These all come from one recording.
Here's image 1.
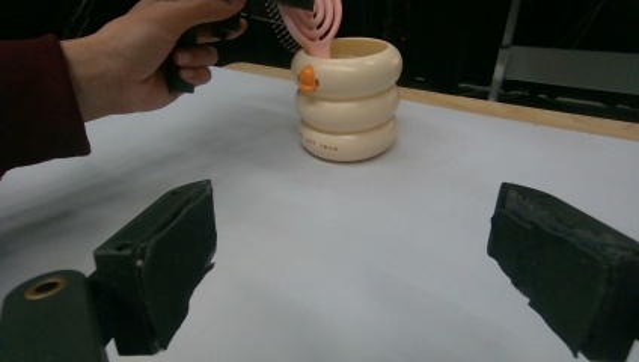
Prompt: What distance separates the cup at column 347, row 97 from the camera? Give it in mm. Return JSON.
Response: {"answer_mm": 284}

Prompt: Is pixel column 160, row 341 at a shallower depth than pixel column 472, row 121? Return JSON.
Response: {"answer": true}

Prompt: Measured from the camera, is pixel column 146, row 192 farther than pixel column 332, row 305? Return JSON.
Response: {"answer": true}

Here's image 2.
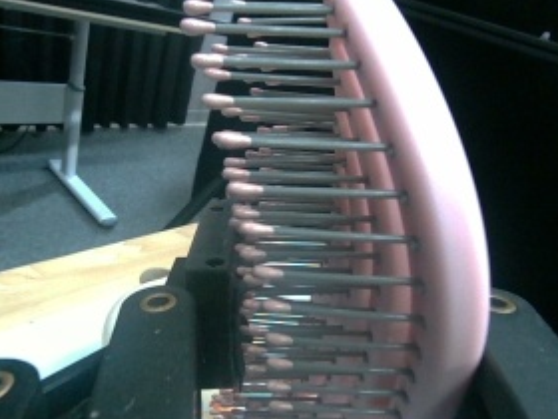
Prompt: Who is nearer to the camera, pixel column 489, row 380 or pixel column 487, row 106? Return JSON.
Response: {"answer": "pixel column 489, row 380"}

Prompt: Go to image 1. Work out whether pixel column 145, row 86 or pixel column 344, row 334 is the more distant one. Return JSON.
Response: {"answer": "pixel column 145, row 86"}

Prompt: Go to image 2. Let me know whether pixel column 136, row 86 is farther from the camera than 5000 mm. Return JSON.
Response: {"answer": false}

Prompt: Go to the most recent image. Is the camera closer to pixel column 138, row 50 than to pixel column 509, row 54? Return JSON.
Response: {"answer": false}

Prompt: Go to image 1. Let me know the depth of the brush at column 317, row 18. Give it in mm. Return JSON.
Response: {"answer_mm": 289}

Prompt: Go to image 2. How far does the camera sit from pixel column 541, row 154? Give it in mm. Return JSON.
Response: {"answer_mm": 1032}

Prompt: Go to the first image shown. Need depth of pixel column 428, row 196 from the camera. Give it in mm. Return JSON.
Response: {"answer_mm": 274}

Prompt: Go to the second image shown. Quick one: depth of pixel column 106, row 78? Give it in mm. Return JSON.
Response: {"answer_mm": 2185}

